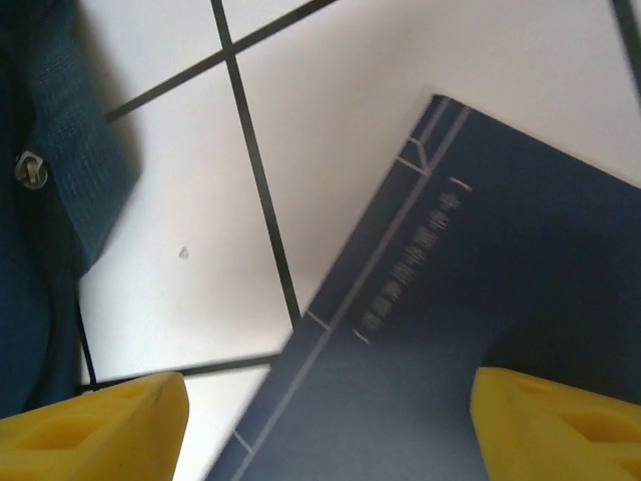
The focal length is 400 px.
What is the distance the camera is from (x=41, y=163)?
0.14 m

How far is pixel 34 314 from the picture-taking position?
140 millimetres

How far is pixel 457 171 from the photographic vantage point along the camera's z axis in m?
0.10

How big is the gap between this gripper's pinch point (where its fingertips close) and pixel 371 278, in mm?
30

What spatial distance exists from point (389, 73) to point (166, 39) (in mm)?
82

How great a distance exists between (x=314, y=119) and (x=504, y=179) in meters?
0.06

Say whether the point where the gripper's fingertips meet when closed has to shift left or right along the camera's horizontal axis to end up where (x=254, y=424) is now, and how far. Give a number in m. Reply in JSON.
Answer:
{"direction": "left", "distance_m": 0.023}

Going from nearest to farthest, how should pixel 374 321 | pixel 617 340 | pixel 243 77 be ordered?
pixel 617 340, pixel 374 321, pixel 243 77

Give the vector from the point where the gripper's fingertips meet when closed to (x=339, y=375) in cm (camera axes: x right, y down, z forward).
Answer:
(0.3, 0.2, 1.6)

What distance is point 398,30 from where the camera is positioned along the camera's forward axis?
107mm

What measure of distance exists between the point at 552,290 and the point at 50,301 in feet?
0.54

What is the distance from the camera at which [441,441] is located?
99 millimetres

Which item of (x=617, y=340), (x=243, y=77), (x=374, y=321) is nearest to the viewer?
(x=617, y=340)

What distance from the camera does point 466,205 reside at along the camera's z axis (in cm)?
9.4

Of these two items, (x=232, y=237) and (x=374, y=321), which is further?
(x=232, y=237)

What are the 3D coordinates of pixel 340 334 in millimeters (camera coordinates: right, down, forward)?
(5, 25, 109)

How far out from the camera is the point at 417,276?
0.327ft

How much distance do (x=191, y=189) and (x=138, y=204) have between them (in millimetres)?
25

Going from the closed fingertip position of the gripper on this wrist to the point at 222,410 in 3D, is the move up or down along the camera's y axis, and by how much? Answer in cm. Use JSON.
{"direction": "down", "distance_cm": 2.3}

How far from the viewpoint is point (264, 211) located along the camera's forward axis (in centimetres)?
12.6

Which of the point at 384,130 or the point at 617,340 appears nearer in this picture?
the point at 617,340

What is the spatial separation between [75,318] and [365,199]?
130mm

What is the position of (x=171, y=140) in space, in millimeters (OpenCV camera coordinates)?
(-52, -37, 139)

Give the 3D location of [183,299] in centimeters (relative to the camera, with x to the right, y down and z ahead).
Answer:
(-4.9, 1.9, 14.1)

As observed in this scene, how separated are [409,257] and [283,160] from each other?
50 millimetres

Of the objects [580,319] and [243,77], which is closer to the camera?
[580,319]

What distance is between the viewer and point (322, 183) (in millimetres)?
118
